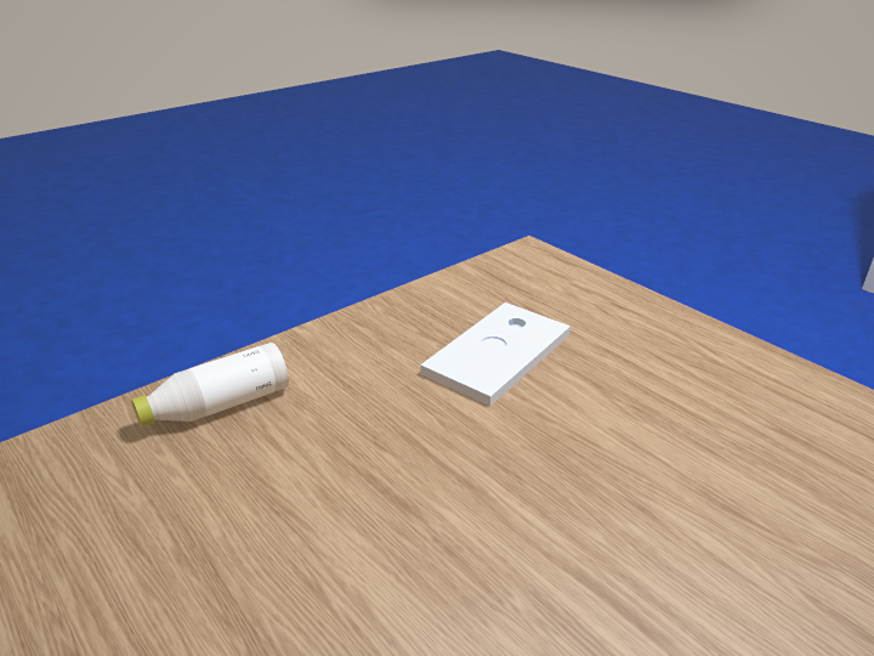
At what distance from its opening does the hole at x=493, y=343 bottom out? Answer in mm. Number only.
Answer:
3
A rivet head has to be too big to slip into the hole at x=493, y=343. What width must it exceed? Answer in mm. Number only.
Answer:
32
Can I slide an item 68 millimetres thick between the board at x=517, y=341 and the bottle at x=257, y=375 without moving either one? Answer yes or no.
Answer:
yes
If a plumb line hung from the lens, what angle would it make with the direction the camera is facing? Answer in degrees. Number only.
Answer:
58
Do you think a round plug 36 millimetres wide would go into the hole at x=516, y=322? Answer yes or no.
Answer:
no
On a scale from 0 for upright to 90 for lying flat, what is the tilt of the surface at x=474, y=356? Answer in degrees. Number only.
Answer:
90
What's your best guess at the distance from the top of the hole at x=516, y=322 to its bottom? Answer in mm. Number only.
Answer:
10
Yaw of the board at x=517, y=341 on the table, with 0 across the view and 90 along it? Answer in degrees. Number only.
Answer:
53
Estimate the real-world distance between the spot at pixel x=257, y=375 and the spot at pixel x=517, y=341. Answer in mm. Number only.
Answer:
306
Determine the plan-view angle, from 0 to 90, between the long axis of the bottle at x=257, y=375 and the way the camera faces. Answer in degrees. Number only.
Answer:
56
